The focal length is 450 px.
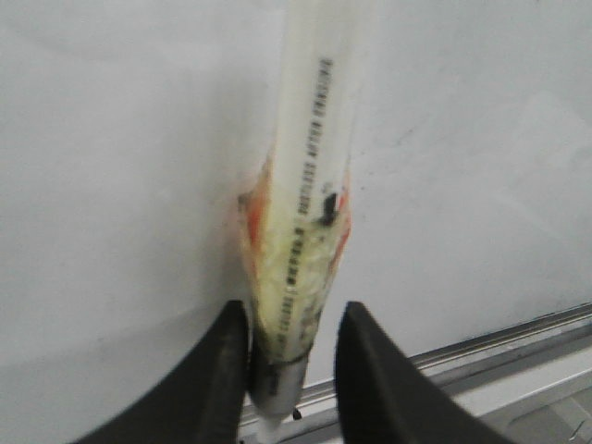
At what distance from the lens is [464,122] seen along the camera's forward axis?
0.11 m

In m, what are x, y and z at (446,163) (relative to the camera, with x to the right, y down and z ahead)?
(0.039, -0.011, 0.119)

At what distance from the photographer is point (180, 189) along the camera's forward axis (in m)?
0.09

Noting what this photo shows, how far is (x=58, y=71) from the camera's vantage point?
6.9cm

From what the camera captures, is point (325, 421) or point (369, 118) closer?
point (369, 118)

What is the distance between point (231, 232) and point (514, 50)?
7.8 cm

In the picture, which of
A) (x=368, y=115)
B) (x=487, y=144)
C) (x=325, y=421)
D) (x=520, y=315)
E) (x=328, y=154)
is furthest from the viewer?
(x=520, y=315)

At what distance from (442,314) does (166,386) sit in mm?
118

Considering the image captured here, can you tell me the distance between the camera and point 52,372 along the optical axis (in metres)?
0.10

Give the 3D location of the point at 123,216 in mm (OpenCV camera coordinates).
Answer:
(-33, 3, 86)

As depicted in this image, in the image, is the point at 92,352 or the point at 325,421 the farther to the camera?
the point at 325,421

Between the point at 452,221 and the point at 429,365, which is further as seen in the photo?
the point at 429,365

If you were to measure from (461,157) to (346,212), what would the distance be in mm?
51

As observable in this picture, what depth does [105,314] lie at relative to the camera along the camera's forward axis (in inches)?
3.81

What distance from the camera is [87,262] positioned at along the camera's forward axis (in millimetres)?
88

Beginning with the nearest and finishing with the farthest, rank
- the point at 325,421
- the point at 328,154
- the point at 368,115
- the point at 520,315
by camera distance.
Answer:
the point at 328,154 < the point at 368,115 < the point at 325,421 < the point at 520,315

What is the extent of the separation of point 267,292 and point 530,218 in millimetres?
113

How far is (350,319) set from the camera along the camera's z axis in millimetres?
102

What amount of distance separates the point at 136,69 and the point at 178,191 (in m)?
0.02

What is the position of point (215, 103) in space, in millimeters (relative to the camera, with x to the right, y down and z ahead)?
(-14, -18, 82)

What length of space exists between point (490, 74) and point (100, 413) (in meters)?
0.12

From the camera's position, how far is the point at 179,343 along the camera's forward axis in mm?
111

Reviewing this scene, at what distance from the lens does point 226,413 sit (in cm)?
7.5
